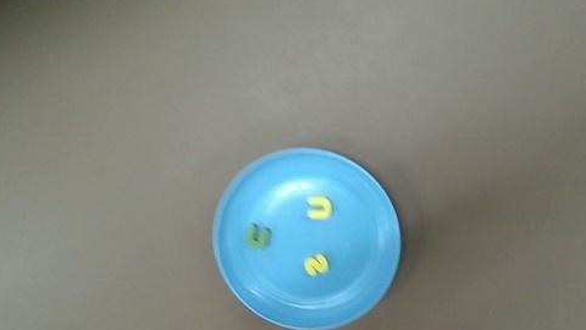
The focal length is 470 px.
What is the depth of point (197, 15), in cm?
48.3
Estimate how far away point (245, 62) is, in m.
0.489
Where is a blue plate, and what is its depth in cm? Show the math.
Location: (305, 231)
Edge pixels: (214, 239), (399, 239)
Size in pixels = 399 - 214 = 185 px
True size: about 19.8 cm
Depth = focal length * true size / size in pixels = 470 * 19.8 / 185 = 50.3 cm
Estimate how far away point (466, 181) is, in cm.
49.7
